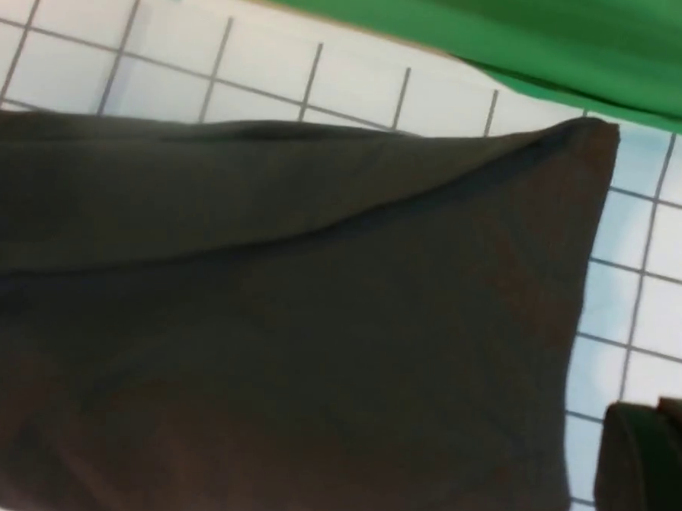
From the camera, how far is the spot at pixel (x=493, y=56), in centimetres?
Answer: About 34.5 cm.
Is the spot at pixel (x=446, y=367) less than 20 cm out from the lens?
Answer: no
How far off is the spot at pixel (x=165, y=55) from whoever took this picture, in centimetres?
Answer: Around 35.3 cm.
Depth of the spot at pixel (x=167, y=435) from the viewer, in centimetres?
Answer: Depth: 32.5 cm.
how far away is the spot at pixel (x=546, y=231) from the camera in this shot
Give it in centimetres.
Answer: Around 33.1 cm.
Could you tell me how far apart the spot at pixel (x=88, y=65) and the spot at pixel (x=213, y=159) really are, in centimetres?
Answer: It's about 7.7 cm.
